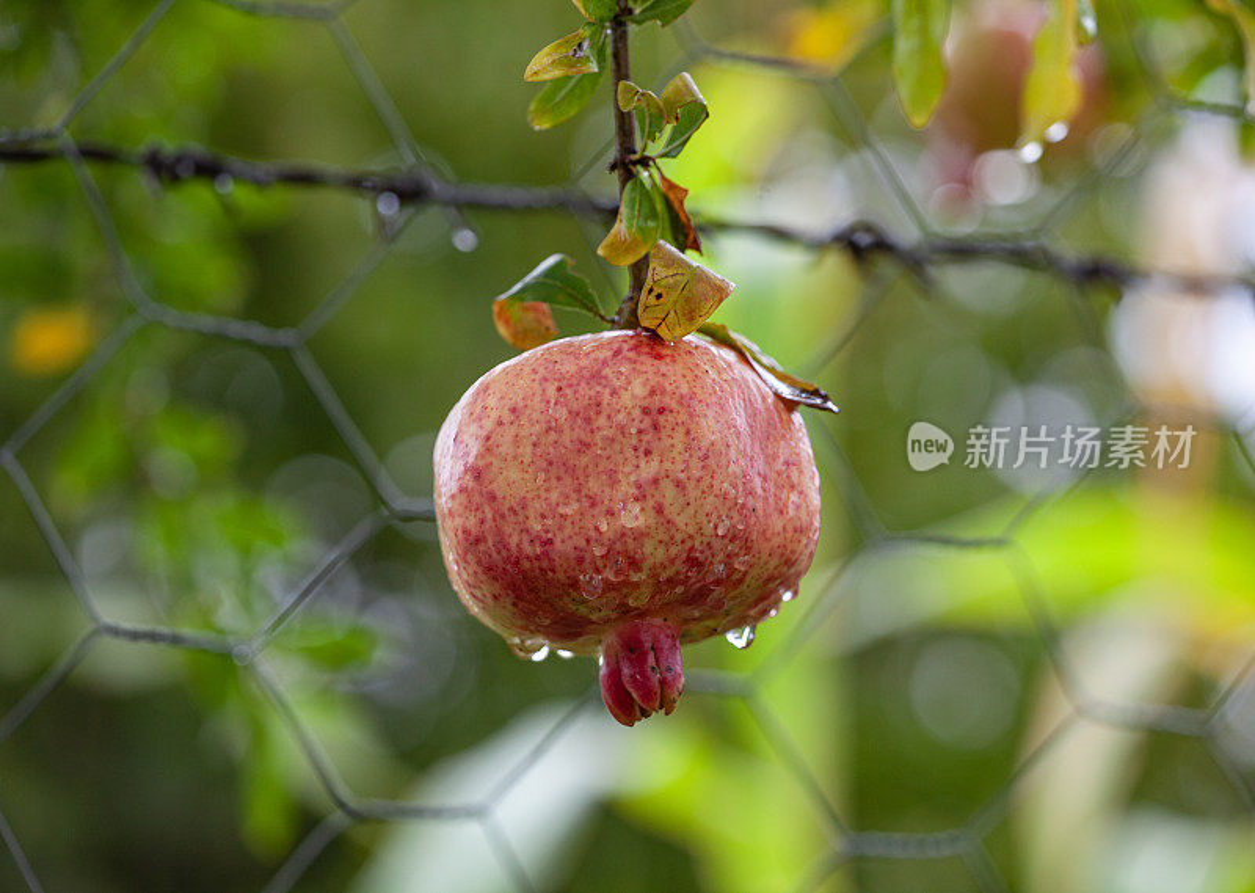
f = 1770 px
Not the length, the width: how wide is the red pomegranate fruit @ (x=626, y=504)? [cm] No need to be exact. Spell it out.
Eight centimetres.

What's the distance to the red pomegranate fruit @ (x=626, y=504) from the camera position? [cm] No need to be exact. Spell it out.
Thirty-four centimetres.

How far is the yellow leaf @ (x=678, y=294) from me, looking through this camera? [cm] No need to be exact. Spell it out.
Thirty-four centimetres.

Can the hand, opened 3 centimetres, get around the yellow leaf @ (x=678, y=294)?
Yes.

